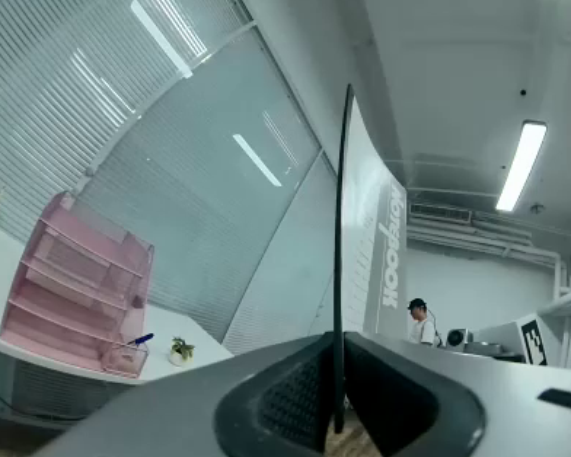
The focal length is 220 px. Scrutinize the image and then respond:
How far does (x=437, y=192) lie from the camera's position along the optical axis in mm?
2643

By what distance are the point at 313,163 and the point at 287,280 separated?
0.987m

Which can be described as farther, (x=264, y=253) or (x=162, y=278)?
(x=264, y=253)

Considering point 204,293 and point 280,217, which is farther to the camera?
point 280,217

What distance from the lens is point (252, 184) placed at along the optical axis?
137.6 cm

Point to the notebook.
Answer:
[344, 239]

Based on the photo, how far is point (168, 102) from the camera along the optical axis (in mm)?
908

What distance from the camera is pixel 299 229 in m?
1.787

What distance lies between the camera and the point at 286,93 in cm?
140.4

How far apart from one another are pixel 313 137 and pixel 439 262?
2.603 metres

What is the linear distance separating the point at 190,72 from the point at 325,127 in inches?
45.42

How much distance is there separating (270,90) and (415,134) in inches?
73.22

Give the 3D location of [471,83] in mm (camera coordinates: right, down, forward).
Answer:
(1633, -1352, 1306)

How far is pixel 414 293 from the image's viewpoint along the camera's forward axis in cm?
269.8

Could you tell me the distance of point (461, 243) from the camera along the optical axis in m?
2.389

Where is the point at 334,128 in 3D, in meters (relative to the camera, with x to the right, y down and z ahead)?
(0.416, -0.907, 1.833)

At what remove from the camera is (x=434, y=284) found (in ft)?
8.556

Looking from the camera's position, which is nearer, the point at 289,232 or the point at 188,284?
the point at 188,284
